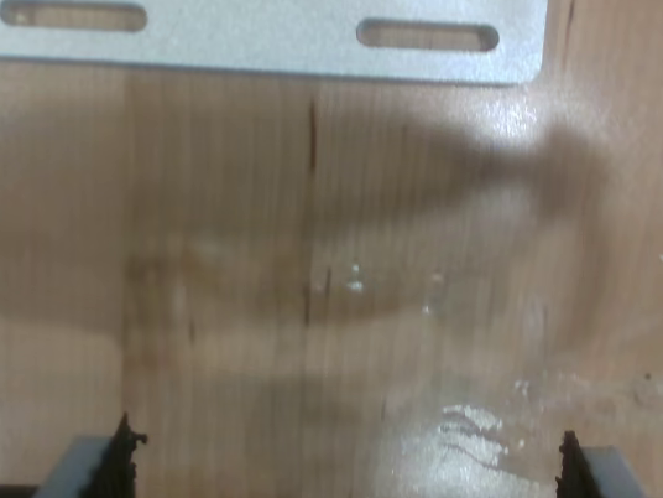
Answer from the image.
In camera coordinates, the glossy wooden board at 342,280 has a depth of 180 mm.
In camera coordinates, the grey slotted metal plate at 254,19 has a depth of 166 mm.
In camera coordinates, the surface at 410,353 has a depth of 184 mm.
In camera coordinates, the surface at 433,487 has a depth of 189 mm.
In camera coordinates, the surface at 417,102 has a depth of 174 mm.
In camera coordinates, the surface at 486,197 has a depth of 178 mm.
